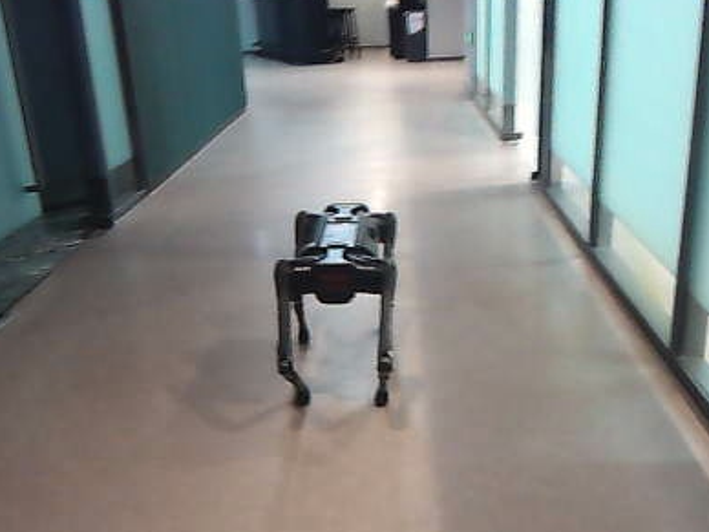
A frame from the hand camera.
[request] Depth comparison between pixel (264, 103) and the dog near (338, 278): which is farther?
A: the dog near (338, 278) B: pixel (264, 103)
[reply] B
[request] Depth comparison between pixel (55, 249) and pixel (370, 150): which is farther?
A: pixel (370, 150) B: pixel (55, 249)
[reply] A
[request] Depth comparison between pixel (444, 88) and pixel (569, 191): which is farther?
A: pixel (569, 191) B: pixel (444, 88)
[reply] B
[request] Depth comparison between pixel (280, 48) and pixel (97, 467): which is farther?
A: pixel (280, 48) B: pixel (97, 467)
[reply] A
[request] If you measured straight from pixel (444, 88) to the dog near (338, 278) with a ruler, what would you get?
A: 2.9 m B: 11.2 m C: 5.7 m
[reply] C
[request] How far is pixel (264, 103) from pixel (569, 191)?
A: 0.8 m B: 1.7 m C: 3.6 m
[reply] C
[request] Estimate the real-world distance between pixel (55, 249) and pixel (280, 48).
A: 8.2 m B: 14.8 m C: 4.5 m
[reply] C
